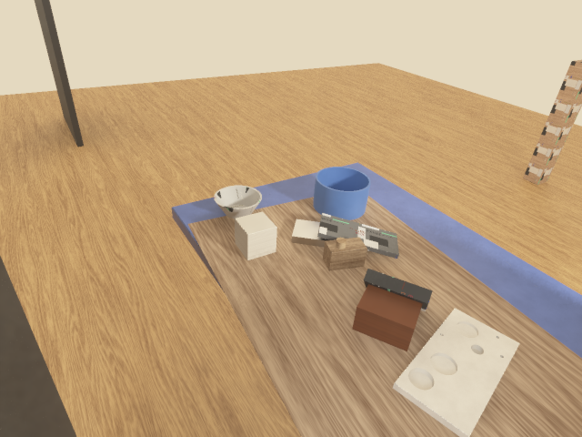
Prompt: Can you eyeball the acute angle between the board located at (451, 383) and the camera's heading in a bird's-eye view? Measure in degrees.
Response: 40°.

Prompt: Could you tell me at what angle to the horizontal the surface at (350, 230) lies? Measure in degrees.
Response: 9°.

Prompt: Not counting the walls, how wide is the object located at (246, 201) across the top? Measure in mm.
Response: 89 mm.

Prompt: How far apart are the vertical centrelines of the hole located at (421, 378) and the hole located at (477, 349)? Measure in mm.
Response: 105 mm.

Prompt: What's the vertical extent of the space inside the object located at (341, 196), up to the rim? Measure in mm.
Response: 64 mm.

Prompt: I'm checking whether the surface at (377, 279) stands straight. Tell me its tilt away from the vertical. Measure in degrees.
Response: 50°.

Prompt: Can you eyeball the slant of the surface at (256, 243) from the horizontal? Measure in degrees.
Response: 90°.

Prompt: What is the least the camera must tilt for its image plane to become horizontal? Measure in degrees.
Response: 57°.

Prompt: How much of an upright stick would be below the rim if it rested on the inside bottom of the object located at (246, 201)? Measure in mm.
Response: 34 mm.

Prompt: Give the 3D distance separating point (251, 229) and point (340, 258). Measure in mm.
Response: 159 mm.

